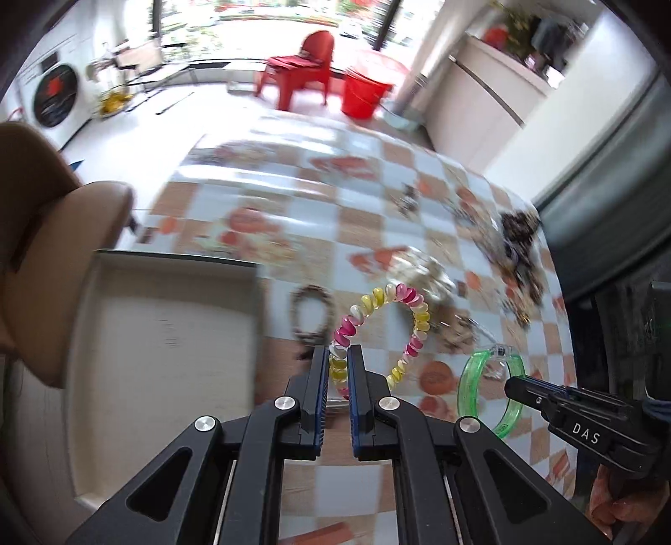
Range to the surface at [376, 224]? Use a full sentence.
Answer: Along the camera's viewing axis, the surface at [376, 224] is 13.8 in out.
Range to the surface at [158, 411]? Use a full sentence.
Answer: Along the camera's viewing axis, the surface at [158, 411] is 7.4 in out.
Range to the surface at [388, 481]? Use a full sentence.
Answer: Along the camera's viewing axis, the surface at [388, 481] is 8.5 in out.
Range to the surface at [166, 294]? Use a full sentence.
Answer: Along the camera's viewing axis, the surface at [166, 294] is 9.3 in out.
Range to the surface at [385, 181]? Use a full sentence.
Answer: Along the camera's viewing axis, the surface at [385, 181] is 15.4 in out.
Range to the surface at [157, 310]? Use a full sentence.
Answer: Along the camera's viewing axis, the surface at [157, 310] is 8.9 in out.
